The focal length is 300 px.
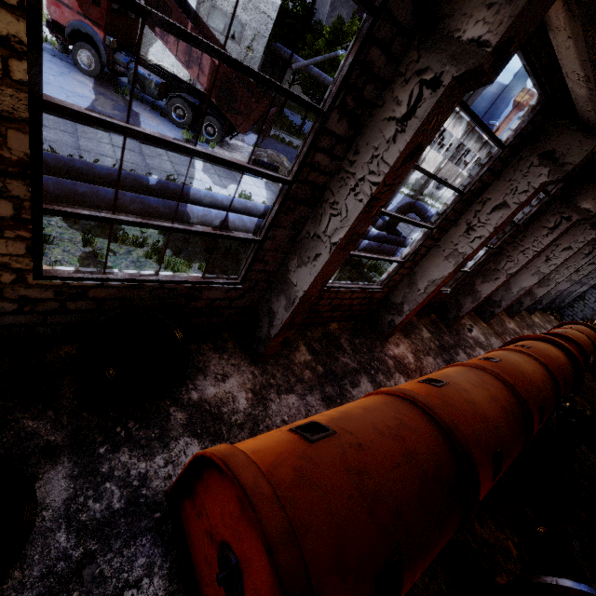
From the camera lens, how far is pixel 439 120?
3.64 metres

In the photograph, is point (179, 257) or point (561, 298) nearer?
point (179, 257)

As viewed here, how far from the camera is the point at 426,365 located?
9.55 m

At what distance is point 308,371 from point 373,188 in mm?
4246

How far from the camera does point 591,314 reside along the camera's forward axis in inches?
989

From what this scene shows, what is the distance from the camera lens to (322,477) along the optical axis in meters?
2.79

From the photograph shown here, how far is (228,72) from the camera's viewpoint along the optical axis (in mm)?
13289

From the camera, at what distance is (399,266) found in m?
7.95

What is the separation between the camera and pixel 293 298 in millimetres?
5328

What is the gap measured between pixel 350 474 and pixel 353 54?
180 inches

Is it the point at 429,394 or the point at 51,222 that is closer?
the point at 429,394

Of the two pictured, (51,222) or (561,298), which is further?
(561,298)

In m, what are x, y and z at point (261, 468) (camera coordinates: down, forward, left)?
(1.52, 2.66, 0.33)

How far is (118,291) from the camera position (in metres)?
4.32

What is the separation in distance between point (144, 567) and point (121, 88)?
1929 centimetres

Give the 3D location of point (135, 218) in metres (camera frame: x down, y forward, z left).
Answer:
(-0.99, 3.72, 2.03)

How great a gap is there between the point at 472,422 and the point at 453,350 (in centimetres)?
737

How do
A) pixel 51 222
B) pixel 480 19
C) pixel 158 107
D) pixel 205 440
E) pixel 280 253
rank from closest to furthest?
pixel 480 19 → pixel 205 440 → pixel 280 253 → pixel 51 222 → pixel 158 107

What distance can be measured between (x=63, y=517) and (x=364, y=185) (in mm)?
5496

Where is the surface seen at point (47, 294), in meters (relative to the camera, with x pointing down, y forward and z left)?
(-0.04, 3.84, 3.22)

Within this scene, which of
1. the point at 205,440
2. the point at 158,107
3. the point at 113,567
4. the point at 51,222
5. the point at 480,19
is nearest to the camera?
the point at 480,19

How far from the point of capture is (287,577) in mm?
2076

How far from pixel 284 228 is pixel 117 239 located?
475cm
